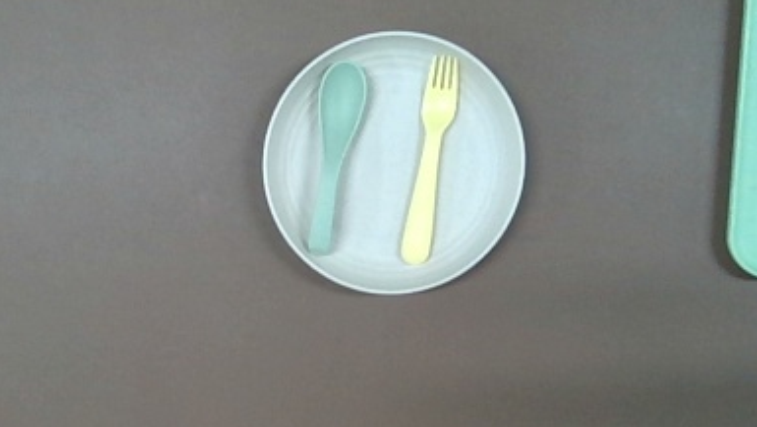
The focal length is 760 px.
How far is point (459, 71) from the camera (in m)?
0.584
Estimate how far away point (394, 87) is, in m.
0.595
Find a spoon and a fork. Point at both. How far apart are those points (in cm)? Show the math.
Spoon: at (343, 87), depth ~ 58.9 cm
Fork: at (439, 105), depth ~ 58.8 cm
Gap across the image ~ 7.6 cm
Depth gap = 58.9 - 58.8 = 0.1 cm
Total distance = sqrt(gap across the image**2 + depth gap**2) = sqrt(7.6**2 + 0.1**2) = 7.6 cm
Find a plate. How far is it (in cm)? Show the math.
Pixel: (482, 150)
Edge pixels: (394, 32), (394, 294)
Apparent size = 294 - 32 = 262 px
Real size ~ 20.3 cm
Depth = focal length * real size / apparent size = 760 * 20.3 / 262 = 58.9 cm
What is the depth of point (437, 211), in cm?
60.3
